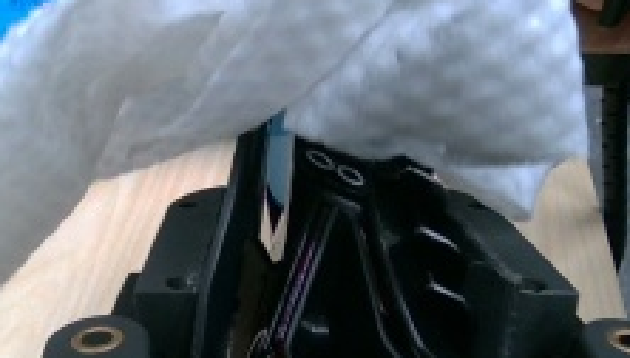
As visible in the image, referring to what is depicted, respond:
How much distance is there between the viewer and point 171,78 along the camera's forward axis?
66mm

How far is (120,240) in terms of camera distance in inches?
10.42

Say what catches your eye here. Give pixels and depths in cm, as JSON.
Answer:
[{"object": "small black toy car", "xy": [339, 325], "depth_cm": 8.3}]

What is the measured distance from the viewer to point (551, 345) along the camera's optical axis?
0.074 meters

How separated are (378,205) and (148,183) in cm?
22.7

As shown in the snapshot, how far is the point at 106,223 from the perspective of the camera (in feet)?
0.891

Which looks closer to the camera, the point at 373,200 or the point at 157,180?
the point at 373,200

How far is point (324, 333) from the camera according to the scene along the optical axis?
8.1 centimetres

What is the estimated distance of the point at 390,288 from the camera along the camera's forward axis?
8.2 cm

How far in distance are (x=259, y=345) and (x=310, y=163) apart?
0.026 m

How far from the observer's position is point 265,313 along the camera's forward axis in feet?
0.276

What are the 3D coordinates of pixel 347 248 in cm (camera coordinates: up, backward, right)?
(-0.9, -8.4, 0.4)

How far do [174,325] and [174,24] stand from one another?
1.36 inches

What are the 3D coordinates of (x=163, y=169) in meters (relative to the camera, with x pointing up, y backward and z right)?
(0.005, -0.304, -0.076)

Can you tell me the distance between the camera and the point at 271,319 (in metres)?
0.082

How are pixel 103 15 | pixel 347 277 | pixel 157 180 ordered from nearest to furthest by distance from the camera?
pixel 103 15 → pixel 347 277 → pixel 157 180

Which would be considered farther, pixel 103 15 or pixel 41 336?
pixel 41 336

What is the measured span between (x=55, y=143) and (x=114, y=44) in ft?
0.049
